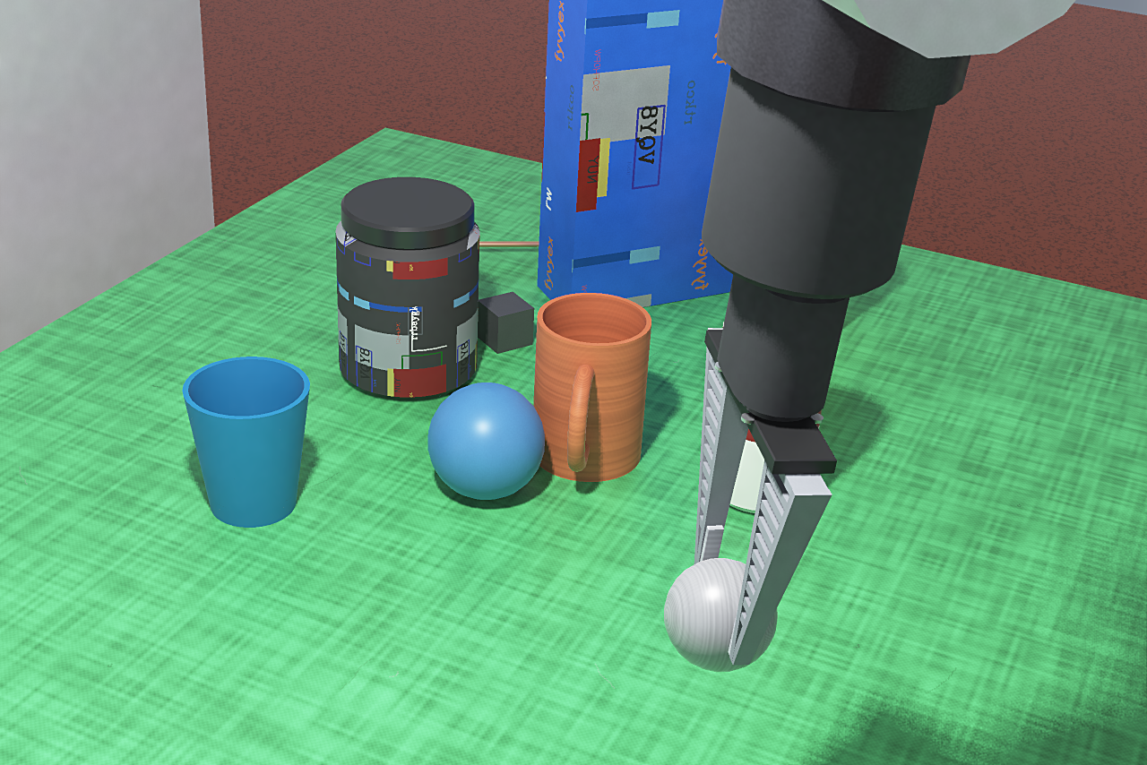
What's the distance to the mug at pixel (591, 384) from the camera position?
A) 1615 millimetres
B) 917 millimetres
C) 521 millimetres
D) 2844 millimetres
B) 917 millimetres
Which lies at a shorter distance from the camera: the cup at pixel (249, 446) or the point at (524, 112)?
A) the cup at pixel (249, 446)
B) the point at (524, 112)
A) the cup at pixel (249, 446)
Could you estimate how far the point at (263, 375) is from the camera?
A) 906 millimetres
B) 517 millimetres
A) 906 millimetres
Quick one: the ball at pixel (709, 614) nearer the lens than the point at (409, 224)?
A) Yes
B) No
A) Yes
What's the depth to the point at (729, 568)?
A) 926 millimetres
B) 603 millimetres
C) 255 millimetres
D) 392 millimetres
B) 603 millimetres
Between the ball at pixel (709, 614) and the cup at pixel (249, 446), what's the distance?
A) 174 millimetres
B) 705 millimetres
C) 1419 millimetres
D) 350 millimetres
D) 350 millimetres
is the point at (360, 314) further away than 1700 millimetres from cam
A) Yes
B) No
B) No
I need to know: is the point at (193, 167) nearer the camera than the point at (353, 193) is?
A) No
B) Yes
A) No
